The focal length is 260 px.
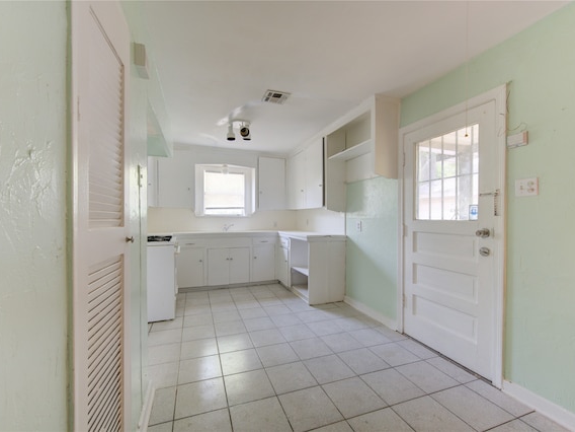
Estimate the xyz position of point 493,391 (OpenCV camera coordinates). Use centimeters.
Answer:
(139, 119, 185)

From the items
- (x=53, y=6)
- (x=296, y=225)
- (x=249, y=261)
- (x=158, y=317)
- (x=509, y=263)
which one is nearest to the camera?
(x=53, y=6)

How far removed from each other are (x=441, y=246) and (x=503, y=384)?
3.30ft

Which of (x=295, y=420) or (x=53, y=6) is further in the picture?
(x=295, y=420)

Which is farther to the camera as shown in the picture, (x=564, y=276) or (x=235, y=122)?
(x=235, y=122)

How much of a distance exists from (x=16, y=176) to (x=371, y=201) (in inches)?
122

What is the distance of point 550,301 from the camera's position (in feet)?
5.38

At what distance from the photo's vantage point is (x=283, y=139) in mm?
4102

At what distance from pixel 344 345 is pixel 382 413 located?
2.68ft

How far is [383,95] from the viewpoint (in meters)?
2.63

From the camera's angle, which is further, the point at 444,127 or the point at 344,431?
the point at 444,127

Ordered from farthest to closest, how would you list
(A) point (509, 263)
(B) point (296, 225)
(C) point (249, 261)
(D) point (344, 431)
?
(B) point (296, 225), (C) point (249, 261), (A) point (509, 263), (D) point (344, 431)

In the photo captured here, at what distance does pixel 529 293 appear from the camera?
174 cm

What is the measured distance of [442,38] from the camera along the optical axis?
181 centimetres

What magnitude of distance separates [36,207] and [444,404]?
2.28 metres

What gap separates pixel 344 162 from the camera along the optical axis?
12.2 ft

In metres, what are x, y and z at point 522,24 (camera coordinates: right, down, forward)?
(1.47, -1.20, 1.71)

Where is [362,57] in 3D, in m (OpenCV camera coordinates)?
(0.56, -1.20, 2.01)

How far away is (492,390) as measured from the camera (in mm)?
1857

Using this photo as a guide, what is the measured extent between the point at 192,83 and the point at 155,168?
2302 millimetres

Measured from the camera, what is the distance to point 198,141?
4183 mm

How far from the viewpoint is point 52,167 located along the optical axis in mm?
564

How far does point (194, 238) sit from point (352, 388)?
3.03m
